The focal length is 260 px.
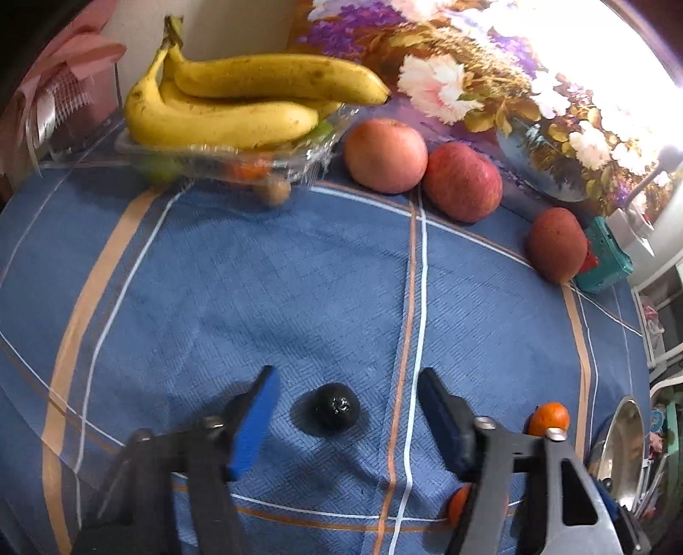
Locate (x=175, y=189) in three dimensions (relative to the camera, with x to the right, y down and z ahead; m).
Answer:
(-0.140, -0.091, 0.169)

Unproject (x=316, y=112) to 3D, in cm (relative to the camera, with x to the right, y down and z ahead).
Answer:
(-2.1, -13.5, 15.2)

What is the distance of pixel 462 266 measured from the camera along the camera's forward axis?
196 mm

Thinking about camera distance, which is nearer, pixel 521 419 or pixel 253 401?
pixel 253 401

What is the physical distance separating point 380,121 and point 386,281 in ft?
0.437

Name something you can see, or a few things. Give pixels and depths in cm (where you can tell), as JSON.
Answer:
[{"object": "blue checked cloth", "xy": [299, 278], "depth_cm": 16.0}, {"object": "clear plastic tray", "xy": [307, 158]}, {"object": "small dark fruit", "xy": [335, 410], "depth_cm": 11.7}]

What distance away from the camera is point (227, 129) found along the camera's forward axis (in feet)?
0.420

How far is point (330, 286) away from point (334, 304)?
0.49 inches

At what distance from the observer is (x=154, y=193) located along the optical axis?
16.4cm

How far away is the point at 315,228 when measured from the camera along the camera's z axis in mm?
180

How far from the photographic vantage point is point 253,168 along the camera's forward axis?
0.138m

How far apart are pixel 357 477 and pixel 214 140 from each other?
0.709ft

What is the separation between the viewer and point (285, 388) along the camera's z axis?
0.430 ft

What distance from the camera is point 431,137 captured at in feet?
0.723

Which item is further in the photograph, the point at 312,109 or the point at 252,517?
the point at 312,109

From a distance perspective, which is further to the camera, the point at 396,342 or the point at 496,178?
the point at 496,178

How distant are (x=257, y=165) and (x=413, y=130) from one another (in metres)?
0.139

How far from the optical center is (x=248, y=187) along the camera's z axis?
0.175 meters
